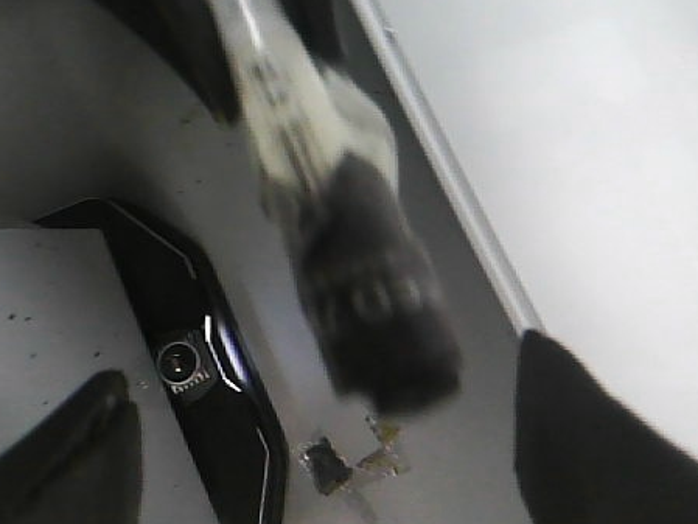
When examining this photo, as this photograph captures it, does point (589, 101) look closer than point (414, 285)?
No

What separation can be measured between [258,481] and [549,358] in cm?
87.0

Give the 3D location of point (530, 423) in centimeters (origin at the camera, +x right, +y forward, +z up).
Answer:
(2.6, 11.3, -2.3)

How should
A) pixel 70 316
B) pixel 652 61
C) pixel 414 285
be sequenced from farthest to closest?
pixel 70 316, pixel 652 61, pixel 414 285

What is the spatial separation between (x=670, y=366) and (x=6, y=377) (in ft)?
1.620

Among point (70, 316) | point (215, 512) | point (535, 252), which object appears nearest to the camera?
point (535, 252)

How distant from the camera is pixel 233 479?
35.84 inches

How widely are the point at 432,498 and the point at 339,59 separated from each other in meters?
0.959

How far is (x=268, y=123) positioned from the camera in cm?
13.0

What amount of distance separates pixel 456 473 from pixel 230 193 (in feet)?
1.612

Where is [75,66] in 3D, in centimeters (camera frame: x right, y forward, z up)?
(-41.0, 112.1, 29.3)

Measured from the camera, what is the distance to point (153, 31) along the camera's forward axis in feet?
0.428

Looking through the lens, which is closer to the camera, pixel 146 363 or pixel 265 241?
pixel 146 363

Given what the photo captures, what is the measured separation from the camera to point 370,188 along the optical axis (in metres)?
0.123

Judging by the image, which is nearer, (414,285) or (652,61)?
(414,285)

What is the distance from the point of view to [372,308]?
11.3 cm

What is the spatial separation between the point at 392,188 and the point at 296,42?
33 millimetres

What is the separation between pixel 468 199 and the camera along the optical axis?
0.421m

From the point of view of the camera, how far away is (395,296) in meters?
0.114

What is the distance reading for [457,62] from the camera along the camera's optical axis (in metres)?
0.399

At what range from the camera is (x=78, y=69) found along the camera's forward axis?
1120 millimetres

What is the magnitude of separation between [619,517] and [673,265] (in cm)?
27.5

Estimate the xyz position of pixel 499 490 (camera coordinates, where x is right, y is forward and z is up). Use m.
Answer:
(0.196, 1.037, -0.297)
